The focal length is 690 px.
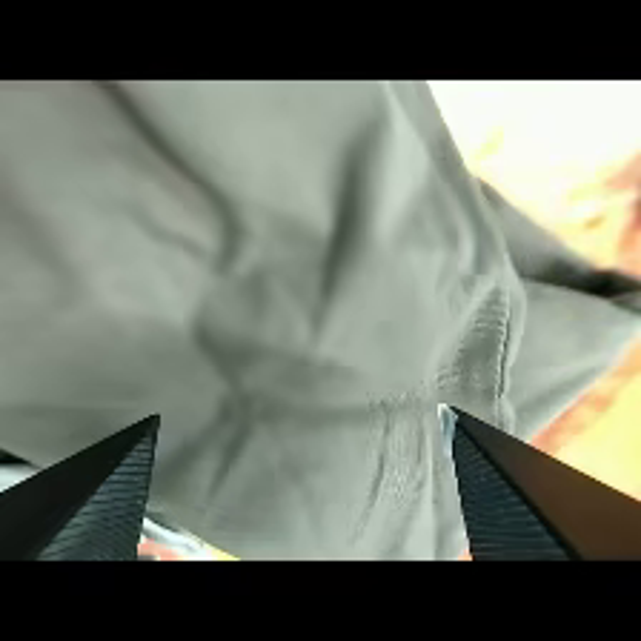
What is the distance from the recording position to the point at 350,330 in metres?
0.19

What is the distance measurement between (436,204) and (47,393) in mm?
112

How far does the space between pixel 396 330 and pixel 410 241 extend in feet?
0.09

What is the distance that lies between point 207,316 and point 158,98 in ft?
0.19

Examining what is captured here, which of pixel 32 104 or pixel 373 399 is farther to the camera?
pixel 373 399

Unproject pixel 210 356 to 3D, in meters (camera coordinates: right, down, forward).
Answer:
(-0.024, 0.007, 0.185)

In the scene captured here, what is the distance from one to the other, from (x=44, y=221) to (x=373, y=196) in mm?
79

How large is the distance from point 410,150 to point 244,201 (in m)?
0.04

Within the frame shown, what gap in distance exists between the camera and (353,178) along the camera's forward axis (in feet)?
0.56

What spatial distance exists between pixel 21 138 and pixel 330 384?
104 millimetres

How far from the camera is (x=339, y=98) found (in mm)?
161

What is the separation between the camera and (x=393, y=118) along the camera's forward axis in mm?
167

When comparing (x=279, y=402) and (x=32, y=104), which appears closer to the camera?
(x=32, y=104)

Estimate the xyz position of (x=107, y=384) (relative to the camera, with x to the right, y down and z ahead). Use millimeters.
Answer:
(-48, 14, 174)

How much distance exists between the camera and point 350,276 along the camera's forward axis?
0.18 metres

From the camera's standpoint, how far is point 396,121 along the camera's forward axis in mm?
168

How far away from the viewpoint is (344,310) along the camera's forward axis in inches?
7.36

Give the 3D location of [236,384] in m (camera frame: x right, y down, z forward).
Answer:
(-0.017, 0.015, 0.191)

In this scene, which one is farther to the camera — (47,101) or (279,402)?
(279,402)

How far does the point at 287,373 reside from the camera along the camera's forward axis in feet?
0.64

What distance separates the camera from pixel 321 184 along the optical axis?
17.1cm
